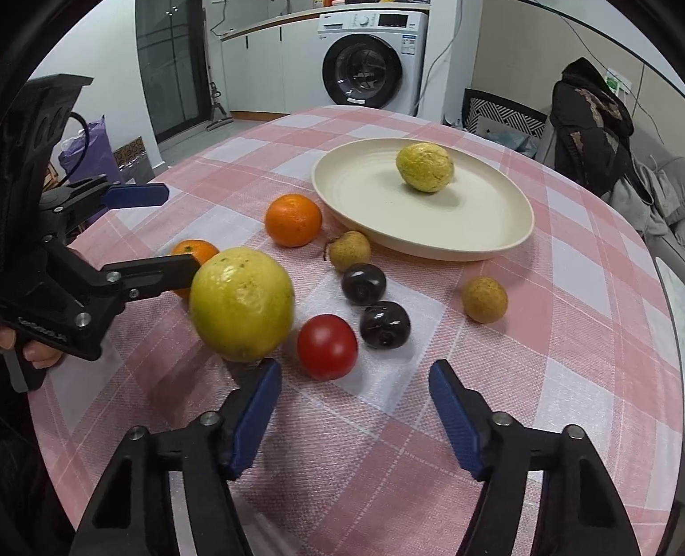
Query: From where the camera stands, is the cream plate at (x=430, y=252) or the big yellow fruit at (x=243, y=303) closer?
Result: That's the big yellow fruit.
Query: the camera and the red tomato at (x=326, y=345) less than 9 cm apart? (yes/no)
Result: no
Query: What depth does the camera see the spot at (x=437, y=147) at?
Result: About 20.9 cm.
Query: the camera and the spot at (x=247, y=340) more than 6 cm apart? (yes/no)
Result: yes
